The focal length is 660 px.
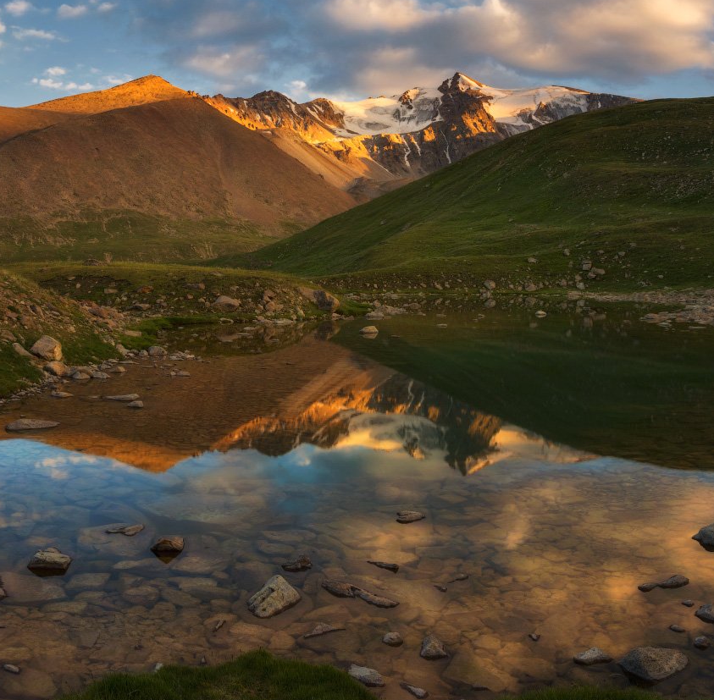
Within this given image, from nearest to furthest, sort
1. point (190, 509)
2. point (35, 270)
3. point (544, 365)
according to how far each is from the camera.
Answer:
point (190, 509)
point (544, 365)
point (35, 270)

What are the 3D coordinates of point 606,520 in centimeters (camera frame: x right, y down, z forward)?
(572, 395, 1524)

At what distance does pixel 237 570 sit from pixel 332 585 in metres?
1.94

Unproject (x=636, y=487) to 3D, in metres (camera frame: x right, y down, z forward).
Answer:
(7.36, 3.64, 17.56)

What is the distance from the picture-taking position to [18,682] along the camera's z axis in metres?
8.77

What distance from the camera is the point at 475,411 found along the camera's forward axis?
87.7 feet

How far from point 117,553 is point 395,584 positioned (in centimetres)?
563

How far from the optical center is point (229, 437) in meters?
22.1

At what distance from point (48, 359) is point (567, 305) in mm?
57354

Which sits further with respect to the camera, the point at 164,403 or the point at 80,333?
the point at 80,333

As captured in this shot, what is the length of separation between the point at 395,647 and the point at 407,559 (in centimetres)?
303

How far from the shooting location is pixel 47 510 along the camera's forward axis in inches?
596

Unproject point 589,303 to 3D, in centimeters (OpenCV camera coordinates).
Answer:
(2555, -505, 7411)

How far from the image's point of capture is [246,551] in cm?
1339

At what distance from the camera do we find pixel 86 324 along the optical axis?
37814 millimetres

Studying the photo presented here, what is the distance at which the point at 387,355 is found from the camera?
1657 inches

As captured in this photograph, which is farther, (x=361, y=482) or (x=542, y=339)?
(x=542, y=339)

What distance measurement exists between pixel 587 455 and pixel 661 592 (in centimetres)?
889

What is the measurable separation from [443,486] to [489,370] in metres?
19.3

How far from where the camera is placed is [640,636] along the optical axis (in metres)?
10.6

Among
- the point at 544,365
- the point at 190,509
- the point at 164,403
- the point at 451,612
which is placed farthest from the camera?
the point at 544,365

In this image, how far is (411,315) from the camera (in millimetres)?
70060

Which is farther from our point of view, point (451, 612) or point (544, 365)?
point (544, 365)
